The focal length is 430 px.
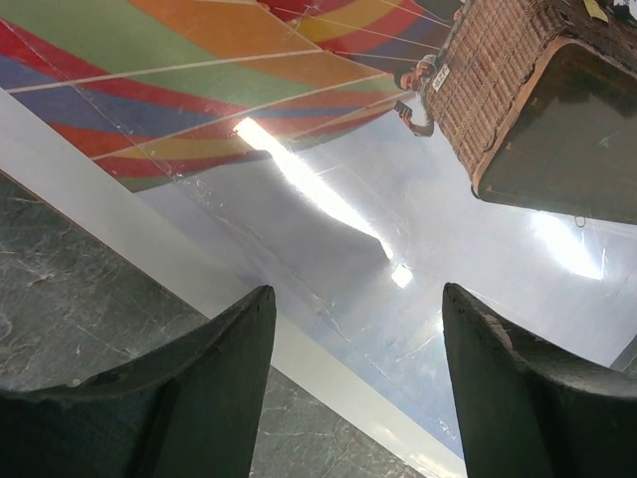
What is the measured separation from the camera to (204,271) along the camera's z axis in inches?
5.75

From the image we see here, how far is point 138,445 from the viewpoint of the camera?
61 mm

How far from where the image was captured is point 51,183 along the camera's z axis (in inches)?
4.97

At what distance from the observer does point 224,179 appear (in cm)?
14.1

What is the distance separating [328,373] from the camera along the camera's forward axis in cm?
17.1

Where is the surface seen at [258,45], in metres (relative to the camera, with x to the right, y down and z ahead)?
(-0.018, -0.059, 0.134)

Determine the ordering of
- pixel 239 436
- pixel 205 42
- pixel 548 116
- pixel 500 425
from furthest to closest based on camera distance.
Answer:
pixel 548 116
pixel 205 42
pixel 239 436
pixel 500 425

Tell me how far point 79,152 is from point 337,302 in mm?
96

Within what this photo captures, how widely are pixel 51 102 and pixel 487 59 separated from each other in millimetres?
144

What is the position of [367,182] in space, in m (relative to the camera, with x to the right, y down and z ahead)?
(0.018, -0.020, 0.156)

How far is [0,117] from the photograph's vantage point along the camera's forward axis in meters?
0.119

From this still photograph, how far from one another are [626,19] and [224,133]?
17.8 cm

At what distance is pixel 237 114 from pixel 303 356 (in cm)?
9.0

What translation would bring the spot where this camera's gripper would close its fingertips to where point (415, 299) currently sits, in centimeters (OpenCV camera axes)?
(2.7, 0.6, 2.7)

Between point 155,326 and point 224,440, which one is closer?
point 224,440

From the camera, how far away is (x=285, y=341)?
0.162 m

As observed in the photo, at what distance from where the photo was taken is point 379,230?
0.163 metres

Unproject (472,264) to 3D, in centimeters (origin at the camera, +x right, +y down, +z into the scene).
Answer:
(6.7, 1.1, 18.0)

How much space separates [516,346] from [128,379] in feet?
0.240

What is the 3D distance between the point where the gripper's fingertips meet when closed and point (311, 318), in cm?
2.4

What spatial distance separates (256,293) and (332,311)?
1.63 inches

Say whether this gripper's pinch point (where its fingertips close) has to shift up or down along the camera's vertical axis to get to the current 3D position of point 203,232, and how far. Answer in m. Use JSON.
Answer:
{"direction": "up", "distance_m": 0.021}

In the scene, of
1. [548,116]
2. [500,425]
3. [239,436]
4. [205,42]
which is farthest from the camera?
[548,116]

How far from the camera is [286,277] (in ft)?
0.510

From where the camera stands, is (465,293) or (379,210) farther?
(379,210)

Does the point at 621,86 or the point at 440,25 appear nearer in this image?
the point at 440,25

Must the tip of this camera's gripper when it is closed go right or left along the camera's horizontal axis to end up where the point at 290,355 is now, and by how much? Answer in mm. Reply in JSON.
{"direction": "left", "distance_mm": 24}
